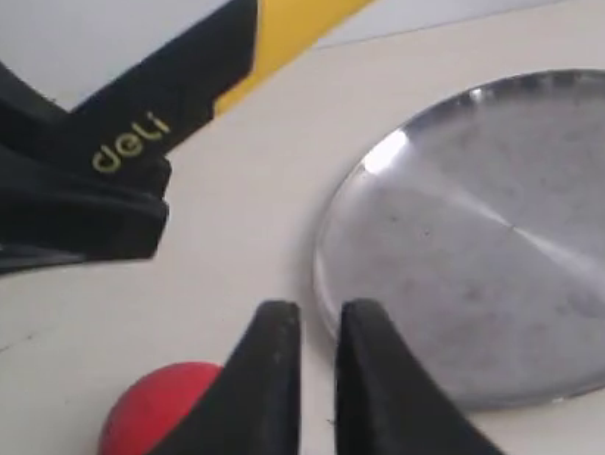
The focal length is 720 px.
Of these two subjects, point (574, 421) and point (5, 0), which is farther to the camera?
point (5, 0)

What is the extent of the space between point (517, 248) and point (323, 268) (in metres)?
0.133

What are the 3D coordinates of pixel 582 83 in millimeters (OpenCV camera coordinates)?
(200, -103, 510)

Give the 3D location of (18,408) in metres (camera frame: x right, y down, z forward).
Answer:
(-0.211, 0.133, 0.565)

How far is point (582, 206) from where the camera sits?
448 mm

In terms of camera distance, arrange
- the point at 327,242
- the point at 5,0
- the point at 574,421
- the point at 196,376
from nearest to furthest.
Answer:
the point at 196,376 < the point at 574,421 < the point at 327,242 < the point at 5,0

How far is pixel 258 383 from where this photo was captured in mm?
93

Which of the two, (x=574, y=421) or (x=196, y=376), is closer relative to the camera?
(x=196, y=376)

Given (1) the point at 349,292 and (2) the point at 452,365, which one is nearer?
(2) the point at 452,365

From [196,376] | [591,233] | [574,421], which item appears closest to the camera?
[196,376]

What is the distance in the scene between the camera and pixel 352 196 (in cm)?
54.9

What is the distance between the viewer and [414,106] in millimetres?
597

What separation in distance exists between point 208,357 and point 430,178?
1.461 ft

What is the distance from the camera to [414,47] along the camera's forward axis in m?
0.657

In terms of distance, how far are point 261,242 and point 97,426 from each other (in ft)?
0.561

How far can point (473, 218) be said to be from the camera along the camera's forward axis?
48.3 centimetres

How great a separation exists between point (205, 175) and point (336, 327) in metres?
0.256

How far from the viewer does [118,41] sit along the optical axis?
2.556ft

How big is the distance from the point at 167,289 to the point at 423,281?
217mm

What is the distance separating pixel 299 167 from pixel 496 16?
22.3 centimetres

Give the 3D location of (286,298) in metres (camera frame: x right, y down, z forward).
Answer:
(-0.011, 0.049, 0.517)

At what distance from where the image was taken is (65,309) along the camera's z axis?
0.624 m

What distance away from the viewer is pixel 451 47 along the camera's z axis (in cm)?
63.1
